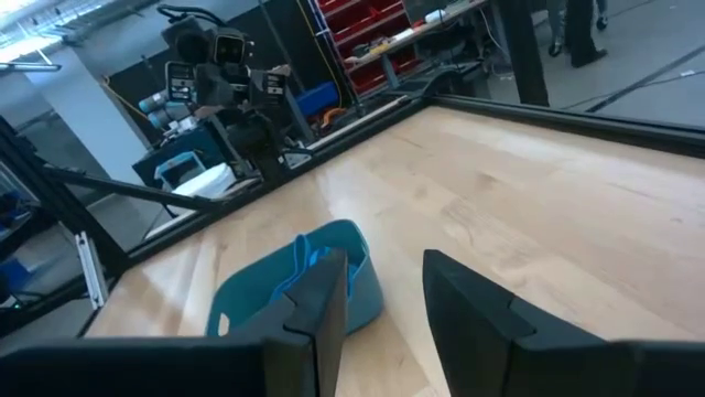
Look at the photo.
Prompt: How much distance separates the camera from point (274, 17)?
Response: approx. 3.453 m

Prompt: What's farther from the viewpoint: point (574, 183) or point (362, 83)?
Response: point (362, 83)

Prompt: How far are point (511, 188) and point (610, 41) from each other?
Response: approx. 3.505 m

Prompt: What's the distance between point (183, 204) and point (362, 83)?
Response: approx. 3.219 m

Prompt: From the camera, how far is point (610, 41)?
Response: approx. 2.964 m

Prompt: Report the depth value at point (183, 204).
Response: approx. 0.708 m

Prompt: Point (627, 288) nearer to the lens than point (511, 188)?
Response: yes

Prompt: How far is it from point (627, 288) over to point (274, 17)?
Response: approx. 3.826 m

